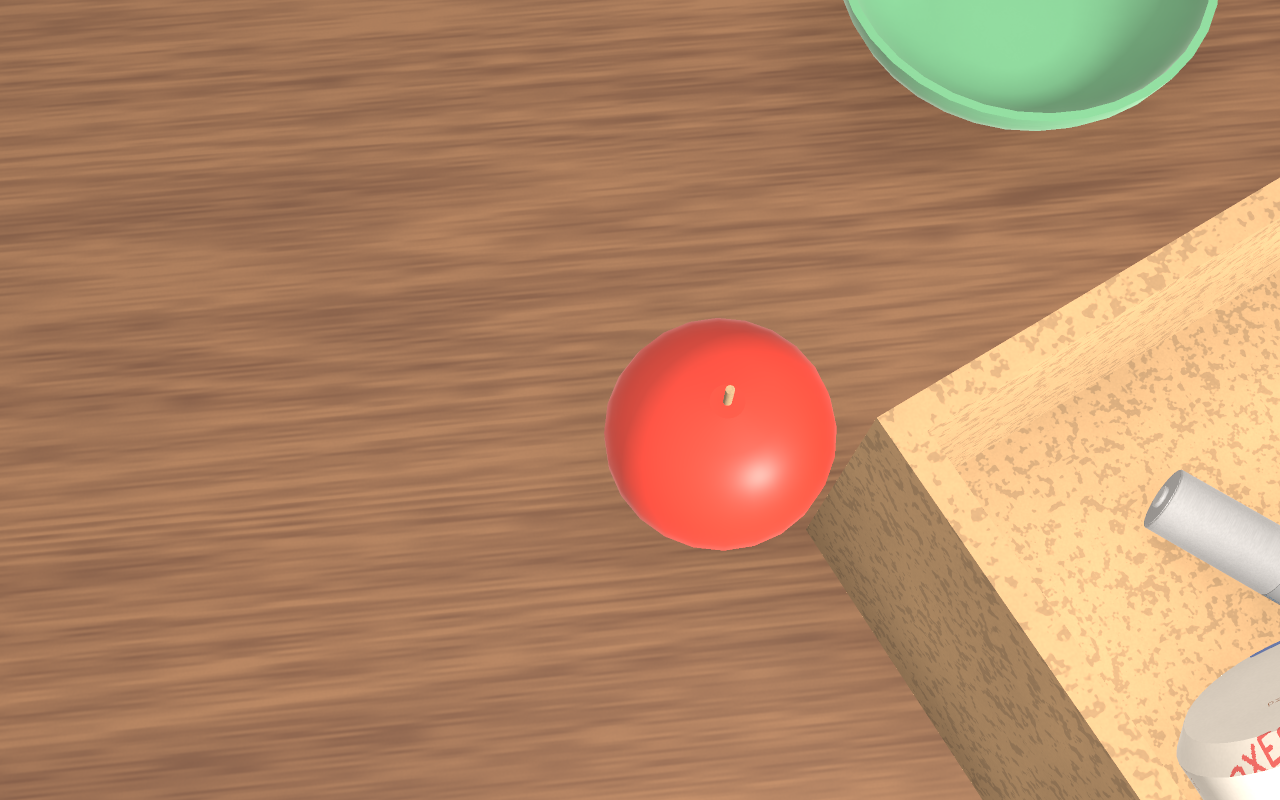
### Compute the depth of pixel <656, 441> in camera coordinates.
around 14 inches

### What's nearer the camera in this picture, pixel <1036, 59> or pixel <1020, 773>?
pixel <1020, 773>

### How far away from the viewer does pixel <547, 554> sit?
around 16 inches

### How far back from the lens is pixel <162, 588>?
around 15 inches

